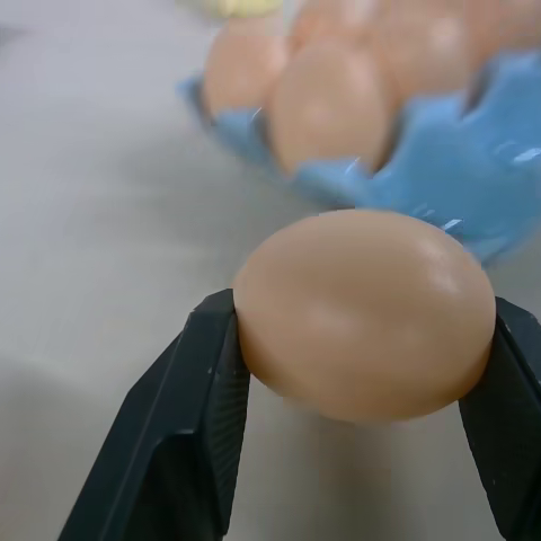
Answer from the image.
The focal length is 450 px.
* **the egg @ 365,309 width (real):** 4 cm
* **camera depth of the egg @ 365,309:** 7 cm
